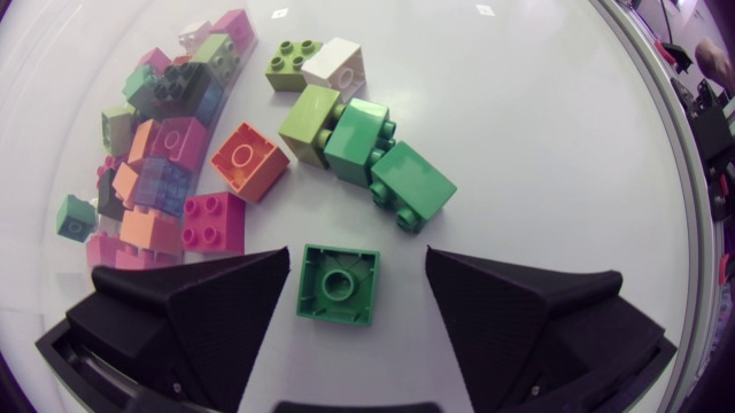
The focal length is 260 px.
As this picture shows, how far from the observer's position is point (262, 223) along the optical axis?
137 mm

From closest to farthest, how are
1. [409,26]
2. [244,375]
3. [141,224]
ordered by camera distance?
[244,375]
[141,224]
[409,26]

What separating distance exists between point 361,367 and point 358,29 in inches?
8.96

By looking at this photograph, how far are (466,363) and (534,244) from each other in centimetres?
8.4

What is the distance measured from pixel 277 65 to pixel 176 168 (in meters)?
0.09

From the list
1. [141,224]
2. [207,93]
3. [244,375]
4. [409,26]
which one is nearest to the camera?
[244,375]

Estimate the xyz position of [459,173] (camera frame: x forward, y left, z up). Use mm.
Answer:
(132, -55, 7)

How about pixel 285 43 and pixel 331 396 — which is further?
pixel 285 43

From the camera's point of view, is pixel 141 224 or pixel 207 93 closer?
pixel 141 224

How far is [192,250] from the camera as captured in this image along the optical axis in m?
0.12

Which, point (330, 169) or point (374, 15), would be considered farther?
point (374, 15)

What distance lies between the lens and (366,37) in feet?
0.58

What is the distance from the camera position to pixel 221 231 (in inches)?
4.68

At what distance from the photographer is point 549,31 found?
165 mm

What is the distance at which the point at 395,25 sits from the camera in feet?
0.58

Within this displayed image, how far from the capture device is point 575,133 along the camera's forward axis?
0.13 m

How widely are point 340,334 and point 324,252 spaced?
0.04m

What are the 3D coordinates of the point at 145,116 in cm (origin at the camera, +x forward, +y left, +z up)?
(9.6, 10.7, 3.6)

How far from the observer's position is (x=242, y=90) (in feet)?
0.57

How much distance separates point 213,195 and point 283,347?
88 millimetres

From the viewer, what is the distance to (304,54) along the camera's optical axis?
15.1 cm

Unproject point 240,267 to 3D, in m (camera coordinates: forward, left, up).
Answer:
(0.068, 0.034, -0.024)

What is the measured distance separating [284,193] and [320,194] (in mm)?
22
